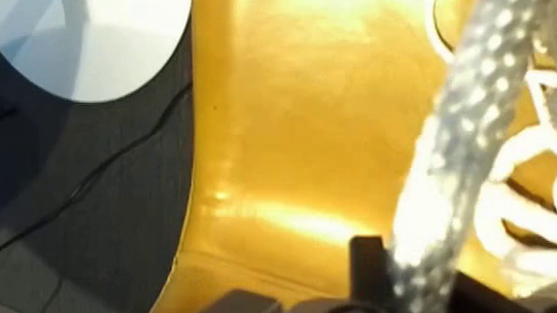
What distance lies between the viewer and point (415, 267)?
144mm

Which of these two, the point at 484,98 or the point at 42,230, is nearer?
the point at 484,98

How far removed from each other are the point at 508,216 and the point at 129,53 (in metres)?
1.127

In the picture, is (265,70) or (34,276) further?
(34,276)

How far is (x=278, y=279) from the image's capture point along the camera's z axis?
611 mm

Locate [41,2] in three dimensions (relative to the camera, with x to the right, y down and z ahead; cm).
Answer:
(-49.4, -31.9, 158.8)

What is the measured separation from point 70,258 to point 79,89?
43.9 centimetres

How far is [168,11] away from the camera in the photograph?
1.450 metres

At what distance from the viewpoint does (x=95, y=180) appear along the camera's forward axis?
168.8cm

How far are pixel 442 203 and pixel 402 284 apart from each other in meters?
0.017

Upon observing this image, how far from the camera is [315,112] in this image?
0.574 m

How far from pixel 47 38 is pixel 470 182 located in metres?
1.579

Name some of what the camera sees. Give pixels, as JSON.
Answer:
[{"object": "black cable", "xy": [40, 223]}]

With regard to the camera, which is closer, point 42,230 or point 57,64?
point 57,64

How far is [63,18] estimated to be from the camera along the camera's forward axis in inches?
61.92

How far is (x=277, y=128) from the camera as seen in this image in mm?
591

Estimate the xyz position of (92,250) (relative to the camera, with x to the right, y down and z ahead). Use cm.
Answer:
(-43.9, 22.2, 175.6)

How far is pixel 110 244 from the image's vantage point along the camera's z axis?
172.0cm
